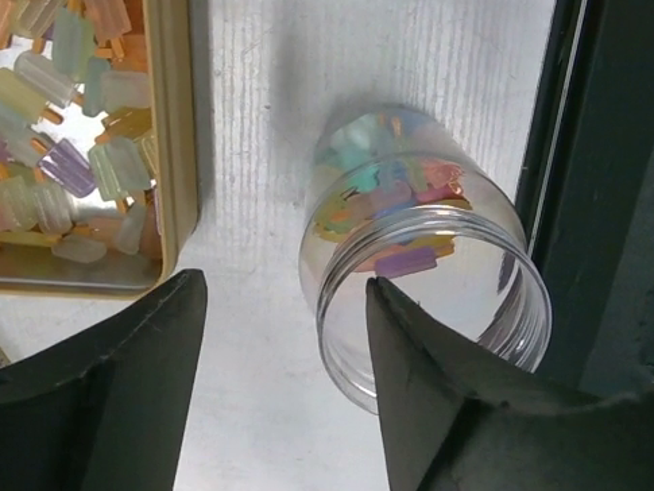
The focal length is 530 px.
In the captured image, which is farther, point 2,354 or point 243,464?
point 243,464

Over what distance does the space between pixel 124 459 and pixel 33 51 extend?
0.658 ft

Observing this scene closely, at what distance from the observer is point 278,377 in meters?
0.308

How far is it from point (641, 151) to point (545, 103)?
0.053 metres

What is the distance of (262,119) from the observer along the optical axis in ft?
0.803

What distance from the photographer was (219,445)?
1.083ft

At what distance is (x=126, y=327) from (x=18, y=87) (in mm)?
181

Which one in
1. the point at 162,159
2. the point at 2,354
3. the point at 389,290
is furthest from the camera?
the point at 2,354

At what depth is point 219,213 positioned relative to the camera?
0.868 ft

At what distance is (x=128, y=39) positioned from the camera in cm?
21.4

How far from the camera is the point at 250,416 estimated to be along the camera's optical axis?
32.0 centimetres

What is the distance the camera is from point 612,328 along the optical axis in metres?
0.294

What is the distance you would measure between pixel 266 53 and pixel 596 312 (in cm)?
21.7

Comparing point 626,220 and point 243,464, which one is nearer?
point 626,220

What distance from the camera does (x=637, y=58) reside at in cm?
23.5

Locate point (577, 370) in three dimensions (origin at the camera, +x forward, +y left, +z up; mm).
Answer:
(305, -141, -70)

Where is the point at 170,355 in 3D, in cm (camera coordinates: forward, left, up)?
(11.9, 3.5, -2.5)

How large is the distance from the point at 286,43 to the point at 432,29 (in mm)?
64

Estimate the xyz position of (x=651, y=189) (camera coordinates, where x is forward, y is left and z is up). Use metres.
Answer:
(0.260, -0.156, 0.027)

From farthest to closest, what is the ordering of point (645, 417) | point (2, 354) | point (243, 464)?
point (243, 464), point (2, 354), point (645, 417)

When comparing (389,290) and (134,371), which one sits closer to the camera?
(134,371)

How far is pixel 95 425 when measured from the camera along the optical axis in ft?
0.254

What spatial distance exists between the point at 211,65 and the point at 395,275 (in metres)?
0.148
